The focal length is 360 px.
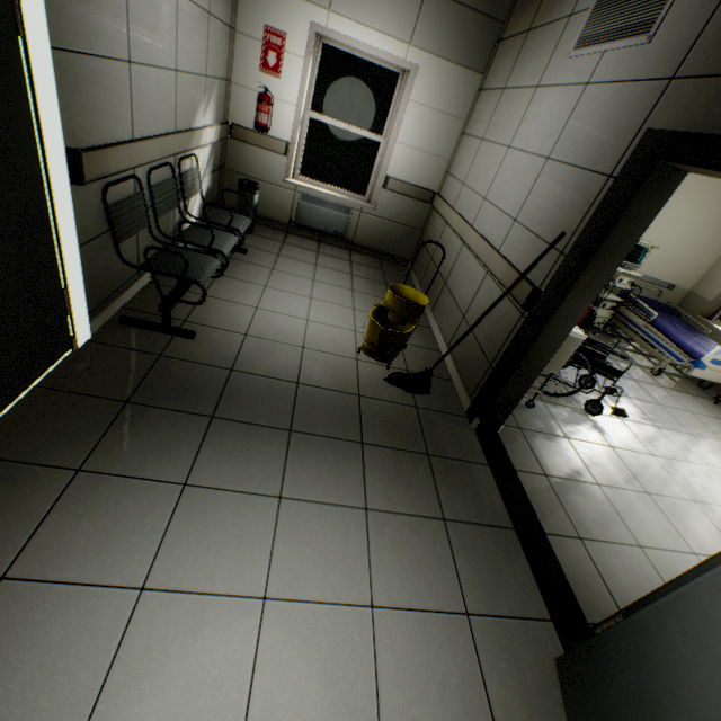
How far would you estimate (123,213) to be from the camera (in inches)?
99.2

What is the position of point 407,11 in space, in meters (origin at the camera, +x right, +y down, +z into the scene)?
(0.54, -4.03, 4.16)

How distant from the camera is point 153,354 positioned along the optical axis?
2.59 meters

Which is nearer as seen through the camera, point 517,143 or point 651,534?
point 651,534

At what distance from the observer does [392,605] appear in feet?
5.66

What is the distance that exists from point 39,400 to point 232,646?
5.57 feet

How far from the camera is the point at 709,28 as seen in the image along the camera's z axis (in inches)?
69.6

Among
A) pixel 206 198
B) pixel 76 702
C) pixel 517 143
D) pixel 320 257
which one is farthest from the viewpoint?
pixel 320 257

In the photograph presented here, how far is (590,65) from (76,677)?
14.2ft

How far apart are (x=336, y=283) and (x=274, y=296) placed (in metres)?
1.01

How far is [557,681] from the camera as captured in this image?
5.50ft

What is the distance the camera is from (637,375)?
16.8ft

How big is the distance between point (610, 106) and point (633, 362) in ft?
14.6

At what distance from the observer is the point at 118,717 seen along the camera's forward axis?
1198mm

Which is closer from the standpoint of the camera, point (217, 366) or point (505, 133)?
point (217, 366)

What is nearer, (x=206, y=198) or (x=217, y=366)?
(x=217, y=366)

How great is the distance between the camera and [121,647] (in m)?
1.33

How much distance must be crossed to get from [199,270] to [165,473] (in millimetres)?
1588

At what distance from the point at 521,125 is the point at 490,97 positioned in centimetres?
120

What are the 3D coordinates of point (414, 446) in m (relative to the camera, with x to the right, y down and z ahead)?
(0.39, 0.63, 2.63)

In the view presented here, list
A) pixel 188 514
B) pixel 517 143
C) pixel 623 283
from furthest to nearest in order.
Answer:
1. pixel 623 283
2. pixel 517 143
3. pixel 188 514

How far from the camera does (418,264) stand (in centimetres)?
546

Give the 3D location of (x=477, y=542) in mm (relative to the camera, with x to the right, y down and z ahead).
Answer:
(694, 1082, 2145)
